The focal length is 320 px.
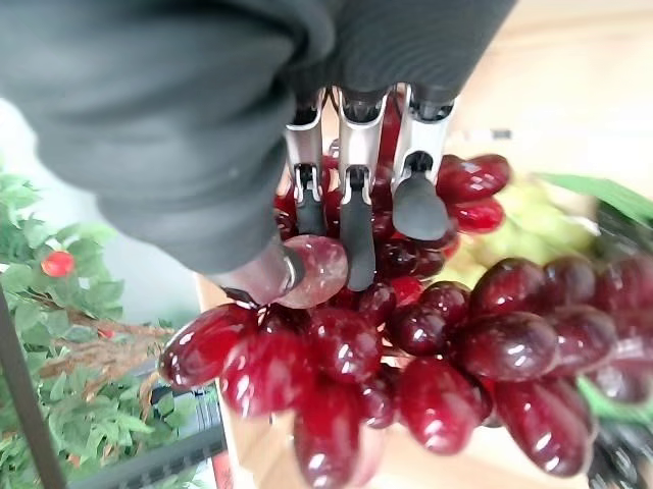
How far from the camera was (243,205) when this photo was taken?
6.1cm

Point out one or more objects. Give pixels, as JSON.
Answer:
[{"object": "red grapes", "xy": [429, 357]}]

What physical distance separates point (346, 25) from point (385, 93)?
47 mm

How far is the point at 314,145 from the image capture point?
127mm

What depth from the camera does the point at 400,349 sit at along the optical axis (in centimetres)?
11.3

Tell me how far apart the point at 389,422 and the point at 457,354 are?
3.1 centimetres

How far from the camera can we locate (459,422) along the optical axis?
0.093 meters

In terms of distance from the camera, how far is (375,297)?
116 millimetres

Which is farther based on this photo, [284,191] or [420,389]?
[284,191]

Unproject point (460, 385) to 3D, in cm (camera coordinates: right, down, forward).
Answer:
(4.5, 3.8, 9.8)

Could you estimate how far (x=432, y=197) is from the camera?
0.372 feet

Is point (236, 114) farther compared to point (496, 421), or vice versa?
point (496, 421)

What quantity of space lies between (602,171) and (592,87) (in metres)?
0.058

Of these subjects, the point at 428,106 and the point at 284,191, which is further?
the point at 284,191

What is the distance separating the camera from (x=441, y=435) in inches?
3.67

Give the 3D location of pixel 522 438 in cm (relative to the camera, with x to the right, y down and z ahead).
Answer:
(6.4, 5.4, 9.8)

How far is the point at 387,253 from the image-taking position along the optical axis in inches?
5.37
